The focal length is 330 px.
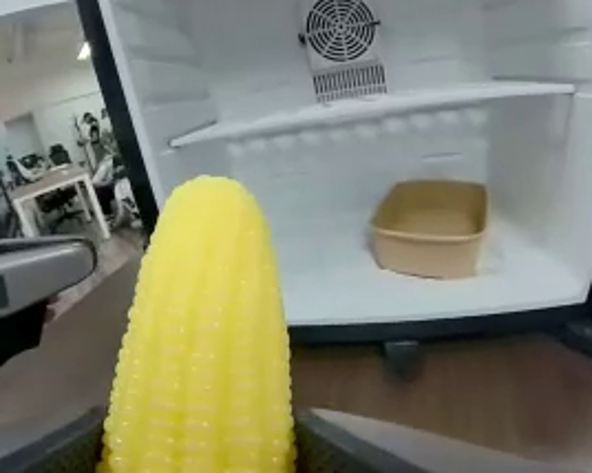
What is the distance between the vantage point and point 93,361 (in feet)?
1.177

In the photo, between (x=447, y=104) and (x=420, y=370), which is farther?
(x=447, y=104)

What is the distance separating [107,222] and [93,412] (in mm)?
3920

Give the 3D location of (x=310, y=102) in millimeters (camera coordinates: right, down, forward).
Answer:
(24, -178, 438)

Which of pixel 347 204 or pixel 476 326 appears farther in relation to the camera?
pixel 347 204

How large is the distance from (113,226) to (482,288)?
12.459 ft

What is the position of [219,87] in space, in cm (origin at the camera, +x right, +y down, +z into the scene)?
(-9.7, -20.6, 42.7)

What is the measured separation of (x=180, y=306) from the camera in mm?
98

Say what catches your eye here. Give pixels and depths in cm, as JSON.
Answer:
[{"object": "yellow corn cob", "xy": [184, 398], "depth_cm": 8.7}]

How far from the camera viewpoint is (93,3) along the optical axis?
0.201m

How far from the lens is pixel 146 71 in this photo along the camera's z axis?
0.831 ft

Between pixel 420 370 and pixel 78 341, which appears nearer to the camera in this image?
pixel 420 370

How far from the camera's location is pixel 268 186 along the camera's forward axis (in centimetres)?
49.0

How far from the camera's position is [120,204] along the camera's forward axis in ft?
10.986

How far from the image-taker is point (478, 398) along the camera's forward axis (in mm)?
270

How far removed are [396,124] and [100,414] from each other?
0.458m

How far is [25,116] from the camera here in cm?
324.9

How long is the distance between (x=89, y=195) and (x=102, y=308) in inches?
130.41
